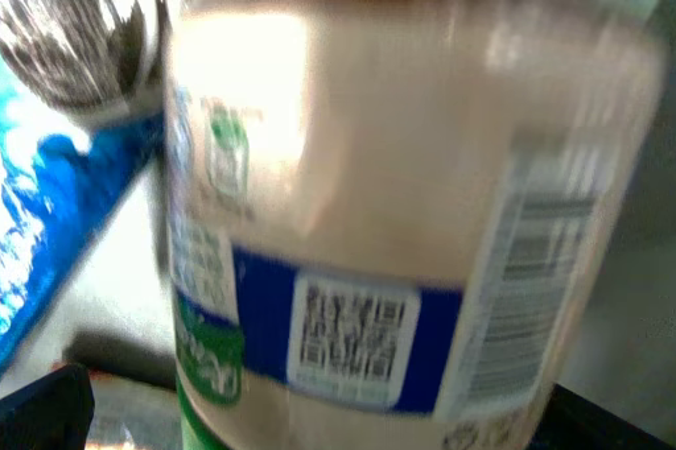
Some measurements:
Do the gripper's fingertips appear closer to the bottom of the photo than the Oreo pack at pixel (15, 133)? Yes.
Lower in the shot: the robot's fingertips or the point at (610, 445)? In the shot, the point at (610, 445) appears lower than the robot's fingertips.
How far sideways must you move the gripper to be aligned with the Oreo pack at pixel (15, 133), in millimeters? Approximately 53 mm to the left.
